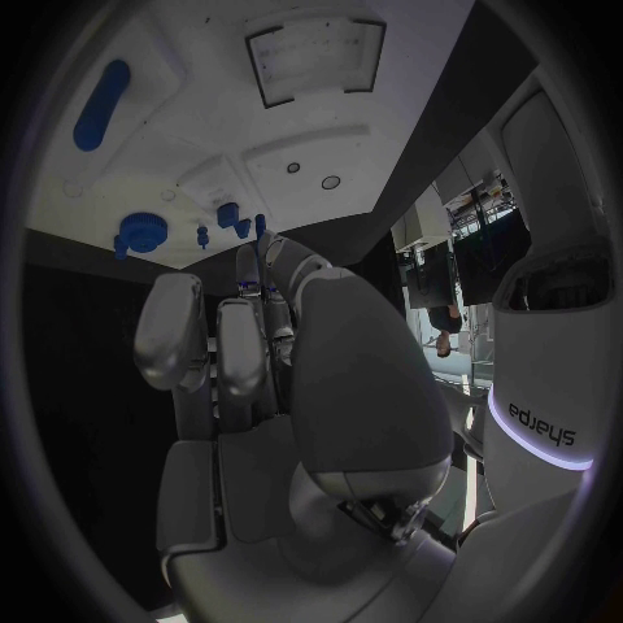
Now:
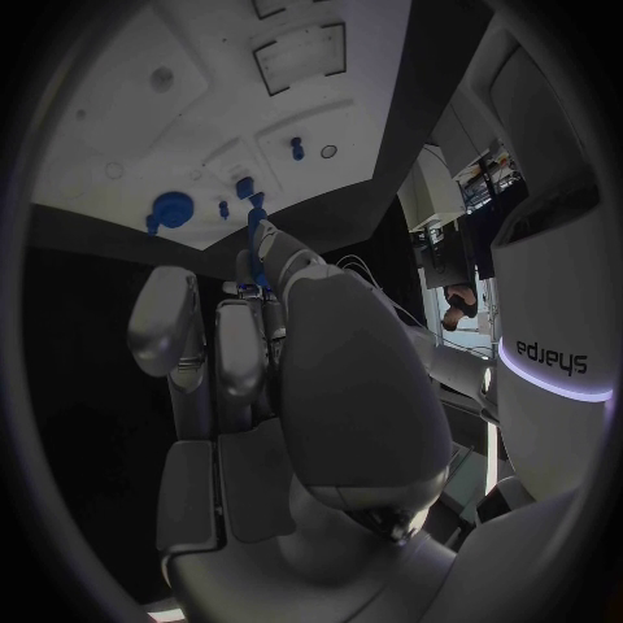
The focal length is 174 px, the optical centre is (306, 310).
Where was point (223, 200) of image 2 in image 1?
[202, 225]
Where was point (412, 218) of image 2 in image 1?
[399, 240]
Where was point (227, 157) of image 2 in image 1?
[207, 179]
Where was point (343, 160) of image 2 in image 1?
[344, 192]
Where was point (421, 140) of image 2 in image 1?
[429, 179]
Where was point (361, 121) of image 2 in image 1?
[372, 153]
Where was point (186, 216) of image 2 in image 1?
[159, 240]
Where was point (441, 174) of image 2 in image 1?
[432, 201]
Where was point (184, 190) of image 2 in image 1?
[156, 211]
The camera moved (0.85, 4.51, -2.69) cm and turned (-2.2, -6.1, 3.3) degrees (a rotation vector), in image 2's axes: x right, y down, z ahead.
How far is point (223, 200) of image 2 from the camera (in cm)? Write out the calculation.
In image 1: (202, 225)
Lens distortion: too large to triangulate
Estimated depth ≈ 22.7 cm
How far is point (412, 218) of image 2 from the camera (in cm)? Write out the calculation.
In image 1: (399, 240)
Lens distortion: too large to triangulate
Estimated depth ≈ 139.4 cm
